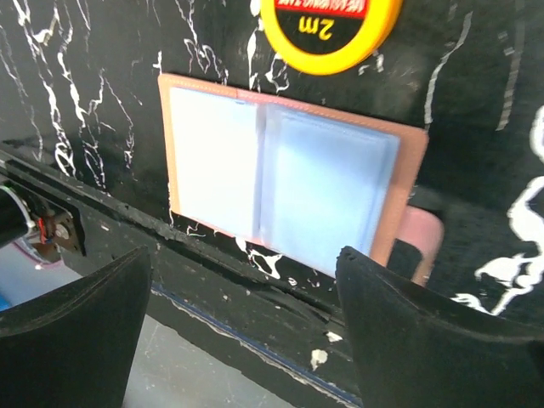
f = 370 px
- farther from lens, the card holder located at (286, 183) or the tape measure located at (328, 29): card holder
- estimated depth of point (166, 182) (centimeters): 27.9
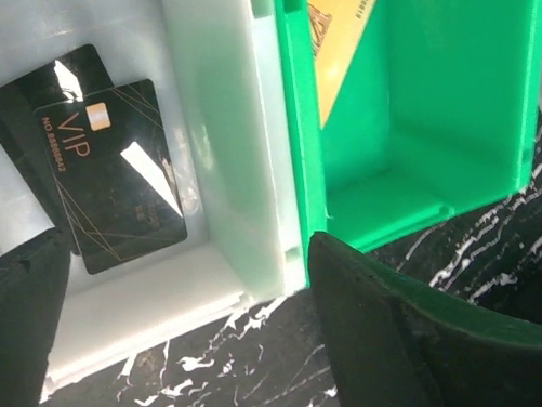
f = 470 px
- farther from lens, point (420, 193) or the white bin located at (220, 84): point (420, 193)
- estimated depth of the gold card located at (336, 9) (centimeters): 23.4
